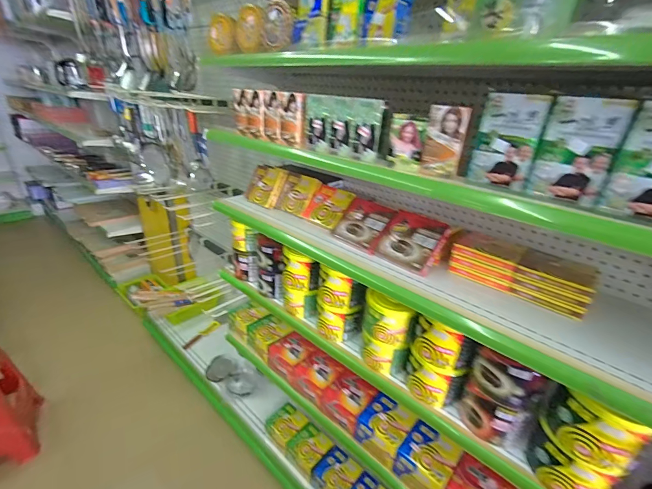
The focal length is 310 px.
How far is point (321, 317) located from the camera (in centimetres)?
96.7

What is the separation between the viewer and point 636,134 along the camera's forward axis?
0.41m

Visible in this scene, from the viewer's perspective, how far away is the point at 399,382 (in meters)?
0.84

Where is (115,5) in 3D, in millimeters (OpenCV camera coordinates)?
(-926, -1054, 1380)

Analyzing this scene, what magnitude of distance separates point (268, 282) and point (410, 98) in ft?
2.48

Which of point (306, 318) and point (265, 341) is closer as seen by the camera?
point (306, 318)

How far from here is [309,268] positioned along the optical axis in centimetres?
96.0

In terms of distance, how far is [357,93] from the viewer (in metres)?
1.08

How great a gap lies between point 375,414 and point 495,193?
801 millimetres

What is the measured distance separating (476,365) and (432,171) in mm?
436

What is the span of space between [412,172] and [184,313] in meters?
2.06

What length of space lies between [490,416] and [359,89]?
1000mm

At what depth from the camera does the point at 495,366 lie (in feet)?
2.09

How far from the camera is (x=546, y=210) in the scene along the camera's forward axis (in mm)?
521

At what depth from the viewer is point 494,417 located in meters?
0.68

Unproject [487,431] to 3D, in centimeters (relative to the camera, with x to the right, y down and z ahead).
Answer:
(35.7, 41.5, 69.3)

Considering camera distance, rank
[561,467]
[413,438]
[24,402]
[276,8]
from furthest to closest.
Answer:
[24,402] > [413,438] > [276,8] > [561,467]

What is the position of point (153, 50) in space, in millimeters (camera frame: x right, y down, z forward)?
(-820, -920, 1486)

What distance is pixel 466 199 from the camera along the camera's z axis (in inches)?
24.27

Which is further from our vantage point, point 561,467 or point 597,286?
point 597,286

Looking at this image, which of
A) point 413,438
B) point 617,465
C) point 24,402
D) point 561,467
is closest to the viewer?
point 617,465

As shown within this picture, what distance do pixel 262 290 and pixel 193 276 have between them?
1.58 meters
